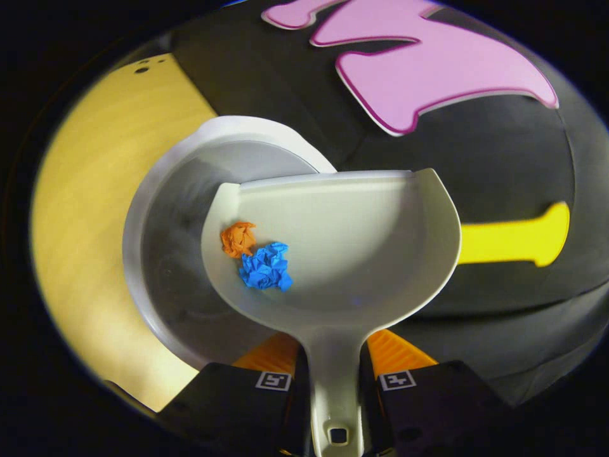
What depth would a depth sensor at the camera report for the dustpan seen at (x=344, y=254)? Use a full sentence.
Answer: The dustpan seen at (x=344, y=254) is at a depth of 17.1 centimeters.
Camera distance of point (x=443, y=345)? Use a full sentence.
Answer: Point (x=443, y=345) sits 39.2 centimeters from the camera.
how far is it point (x=347, y=182) to the dustpan seen at (x=344, y=254)
Use a full sentence.
Answer: The Euclidean distance from point (x=347, y=182) to the dustpan seen at (x=344, y=254) measures 7.7 centimeters.
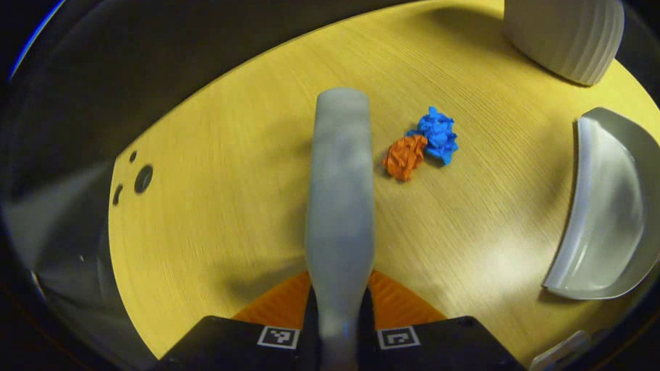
What depth would a depth sensor at the camera report for the blue paper wad seen at (x=438, y=134)? Use a full sentence.
Answer: The blue paper wad seen at (x=438, y=134) is at a depth of 15.9 centimeters.
Camera distance of point (x=522, y=150)? Use a full sentence.
Answer: Point (x=522, y=150) sits 15.1 centimeters from the camera.
how far is it the orange paper wad seen at (x=404, y=156) to the wooden table seen at (x=221, y=190)
Use a full sentence.
Answer: The Euclidean distance from the orange paper wad seen at (x=404, y=156) to the wooden table seen at (x=221, y=190) measures 17.9 centimeters.
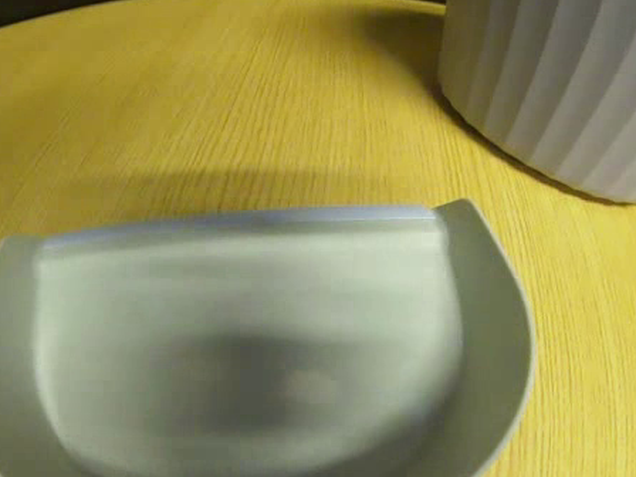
What depth would a depth sensor at the camera report for the white dustpan seen at (x=246, y=362)? Use a full sentence.
Answer: The white dustpan seen at (x=246, y=362) is at a depth of 16.2 centimeters.
Camera distance of point (x=136, y=408)? Use a full sentence.
Answer: Point (x=136, y=408) sits 14.7 centimeters from the camera.
how far is it the white dustpan seen at (x=246, y=362) to point (x=579, y=392)
Use a full sentence.
Answer: The Euclidean distance from the white dustpan seen at (x=246, y=362) to point (x=579, y=392) measures 16.0 centimeters.
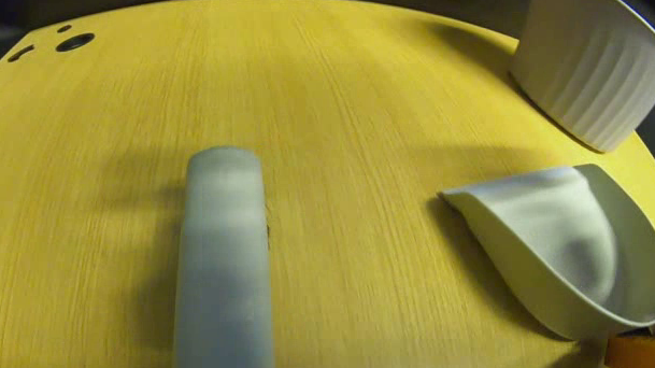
What depth would a depth sensor at the camera report for point (x=154, y=160)? Use a full sentence.
Answer: Point (x=154, y=160) is at a depth of 21.5 centimeters.
Camera distance of point (x=184, y=173)? Use a full sentence.
Answer: Point (x=184, y=173) sits 21.2 centimeters from the camera.
how far is it point (x=154, y=160) to the small white broom seen at (x=224, y=287)
Use a full sentence.
Answer: The Euclidean distance from point (x=154, y=160) to the small white broom seen at (x=224, y=287) measures 14.8 centimeters.
